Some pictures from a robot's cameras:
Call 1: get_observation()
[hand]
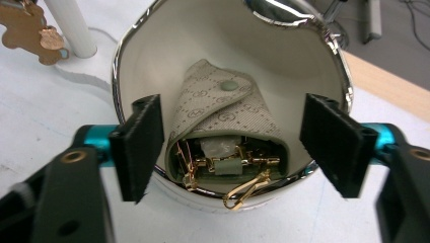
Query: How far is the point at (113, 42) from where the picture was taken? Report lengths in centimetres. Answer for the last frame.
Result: approximately 21.1 centimeters
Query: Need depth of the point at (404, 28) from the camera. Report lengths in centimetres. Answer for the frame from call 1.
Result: approximately 135.8 centimeters
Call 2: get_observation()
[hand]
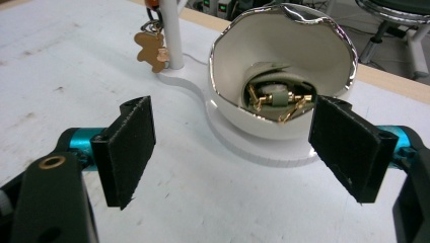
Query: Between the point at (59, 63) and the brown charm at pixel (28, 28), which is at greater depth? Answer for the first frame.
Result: the point at (59, 63)
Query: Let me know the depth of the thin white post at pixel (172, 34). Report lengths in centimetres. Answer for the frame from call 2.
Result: approximately 27.0 centimeters
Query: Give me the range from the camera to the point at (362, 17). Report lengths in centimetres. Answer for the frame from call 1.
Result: approximately 134.7 centimeters
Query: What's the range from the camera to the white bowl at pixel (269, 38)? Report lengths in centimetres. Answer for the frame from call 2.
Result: approximately 24.1 centimeters
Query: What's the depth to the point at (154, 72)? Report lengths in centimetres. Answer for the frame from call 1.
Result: approximately 14.8 centimeters
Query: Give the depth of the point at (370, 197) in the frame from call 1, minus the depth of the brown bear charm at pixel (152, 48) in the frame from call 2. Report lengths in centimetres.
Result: -7.1 centimeters
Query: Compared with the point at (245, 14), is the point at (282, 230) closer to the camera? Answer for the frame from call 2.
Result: yes
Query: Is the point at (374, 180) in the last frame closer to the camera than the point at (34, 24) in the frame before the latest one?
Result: yes
